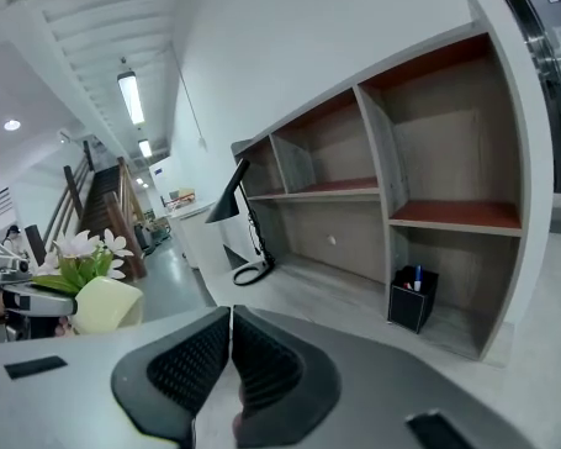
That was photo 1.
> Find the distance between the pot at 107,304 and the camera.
15.9cm
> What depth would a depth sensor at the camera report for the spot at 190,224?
143.4cm
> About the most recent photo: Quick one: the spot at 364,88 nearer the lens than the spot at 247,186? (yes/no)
yes
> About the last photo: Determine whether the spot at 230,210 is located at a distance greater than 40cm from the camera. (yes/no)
yes
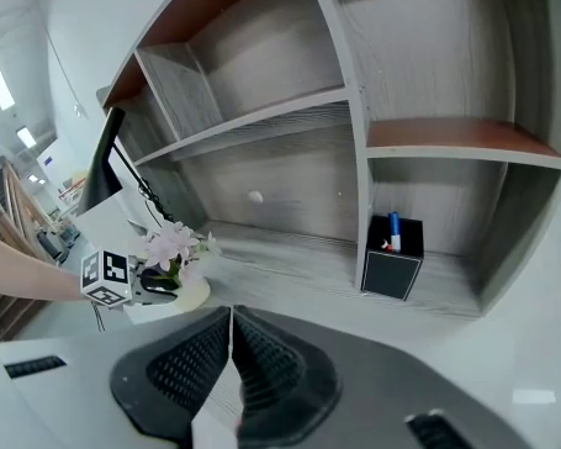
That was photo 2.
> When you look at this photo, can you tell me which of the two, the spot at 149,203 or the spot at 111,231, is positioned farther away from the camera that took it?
the spot at 111,231
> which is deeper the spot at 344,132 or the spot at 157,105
the spot at 157,105
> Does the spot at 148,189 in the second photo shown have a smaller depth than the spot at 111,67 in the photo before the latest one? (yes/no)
yes
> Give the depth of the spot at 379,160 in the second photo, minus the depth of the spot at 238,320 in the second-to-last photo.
23.1cm
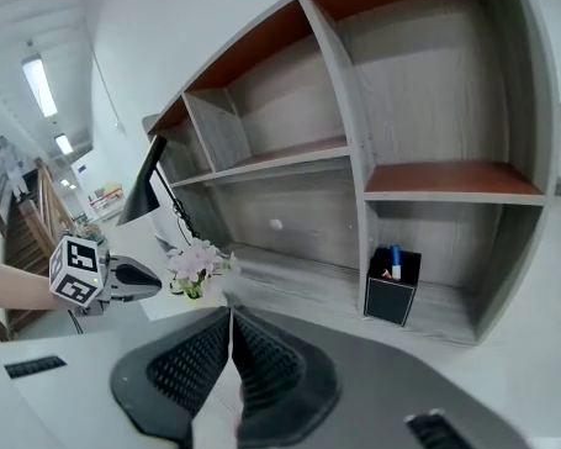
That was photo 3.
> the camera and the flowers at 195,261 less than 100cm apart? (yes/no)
yes
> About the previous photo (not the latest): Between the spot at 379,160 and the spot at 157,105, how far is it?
60.6cm
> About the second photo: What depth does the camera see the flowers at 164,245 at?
33.2cm
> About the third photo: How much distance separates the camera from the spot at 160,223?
169.3cm
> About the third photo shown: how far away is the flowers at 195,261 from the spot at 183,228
29.2cm
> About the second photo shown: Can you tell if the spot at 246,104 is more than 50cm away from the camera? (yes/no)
no
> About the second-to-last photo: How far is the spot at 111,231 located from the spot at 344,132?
141.0cm
